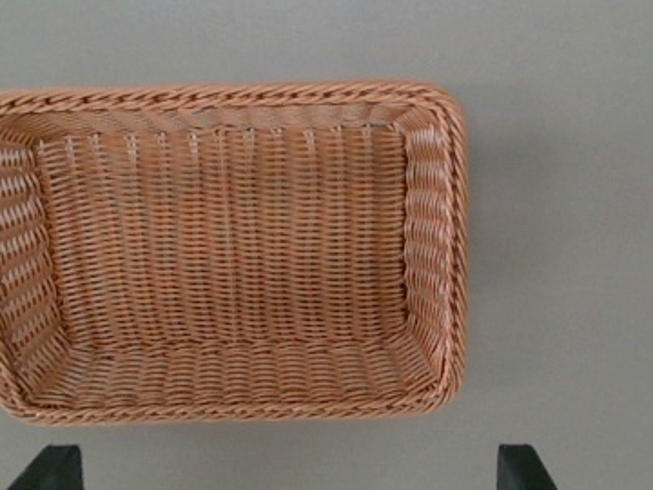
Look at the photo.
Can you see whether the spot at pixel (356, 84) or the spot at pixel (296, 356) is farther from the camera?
The spot at pixel (296, 356) is farther.
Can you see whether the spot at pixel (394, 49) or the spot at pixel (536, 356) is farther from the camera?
The spot at pixel (536, 356) is farther.
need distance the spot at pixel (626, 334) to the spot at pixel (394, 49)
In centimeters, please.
roughly 29.7 centimeters
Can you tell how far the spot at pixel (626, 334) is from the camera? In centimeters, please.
57.1 centimeters from the camera.
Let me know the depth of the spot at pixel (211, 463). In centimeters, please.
Its depth is about 60.6 centimeters.
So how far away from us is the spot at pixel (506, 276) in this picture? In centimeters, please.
It's about 55.5 centimeters away.
